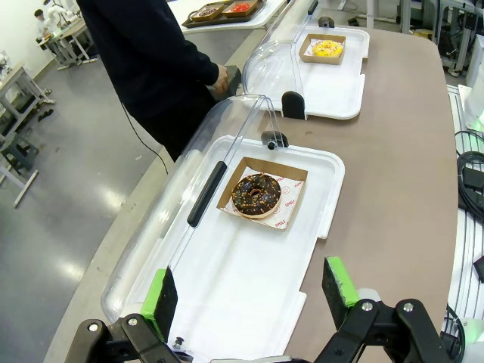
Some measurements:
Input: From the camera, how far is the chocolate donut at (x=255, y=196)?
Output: Around 51.2 cm
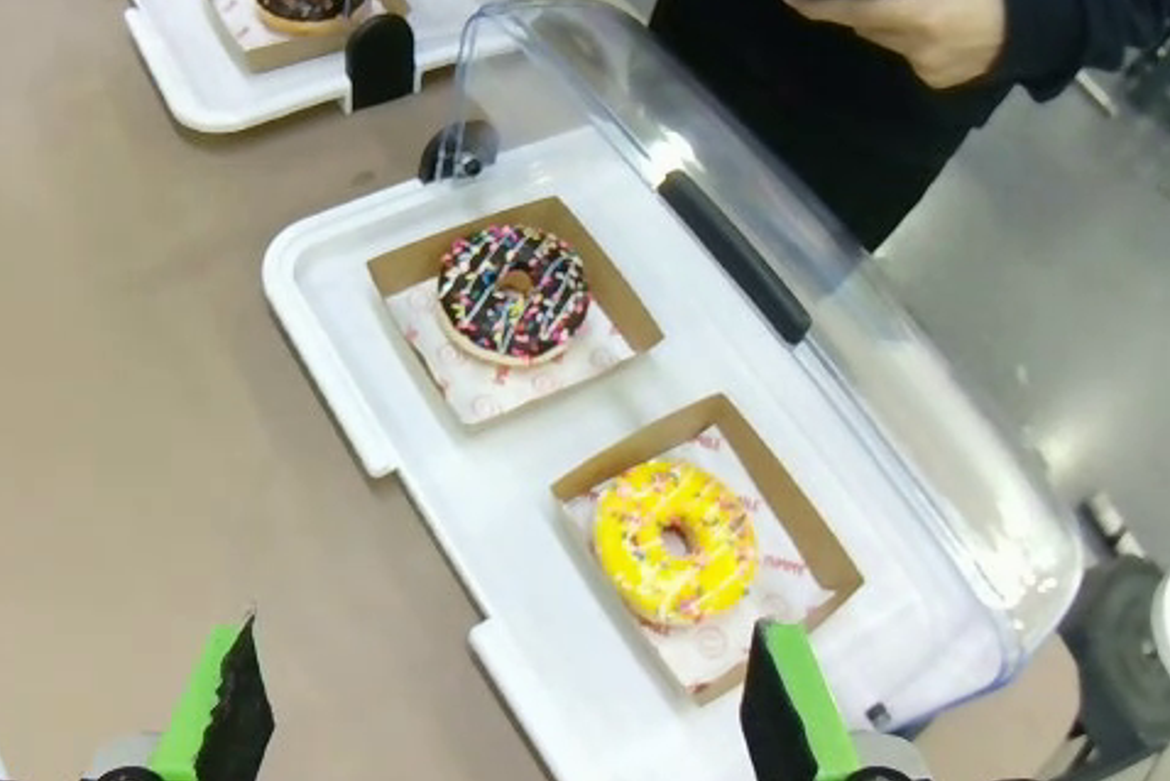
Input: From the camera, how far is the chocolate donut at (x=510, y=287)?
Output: Around 52.9 cm
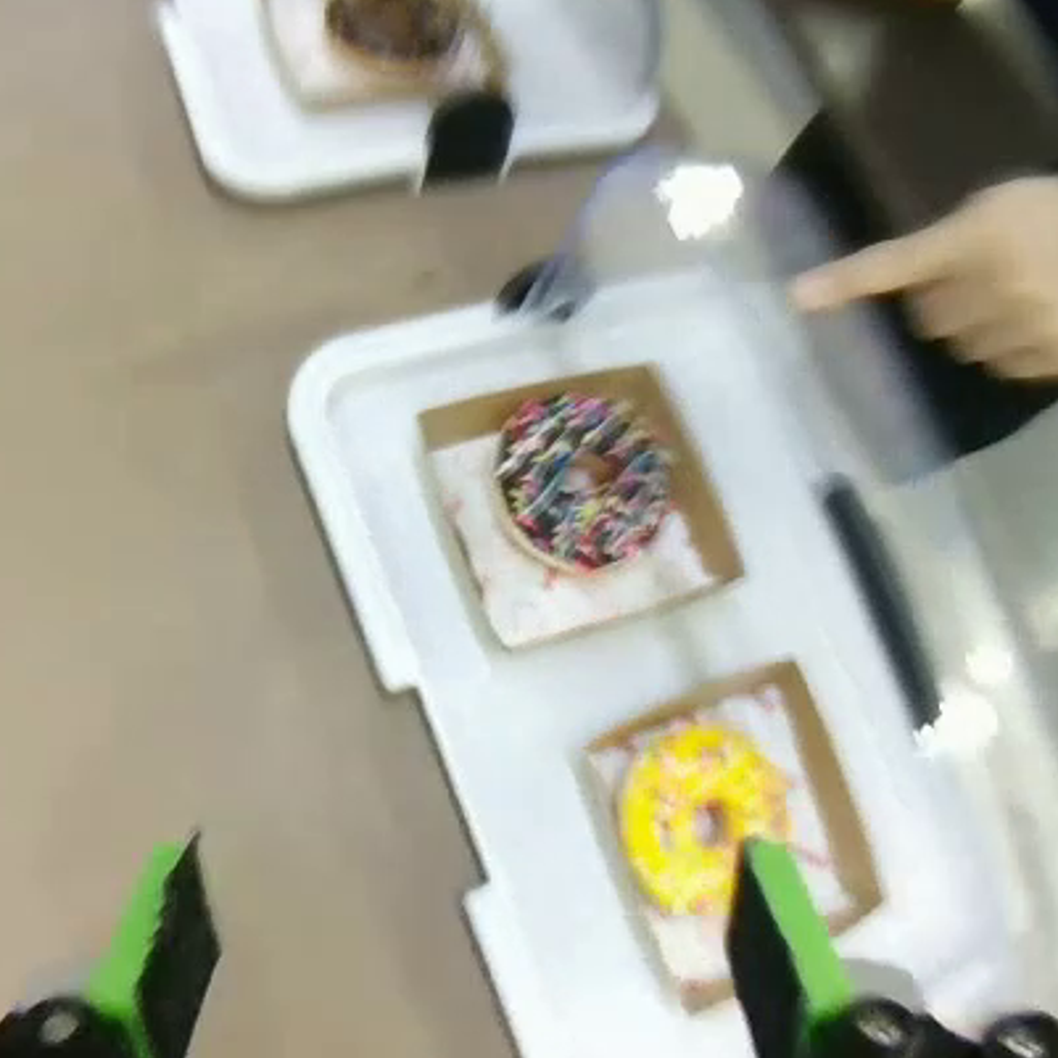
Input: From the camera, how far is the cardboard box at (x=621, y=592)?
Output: Around 48.6 cm
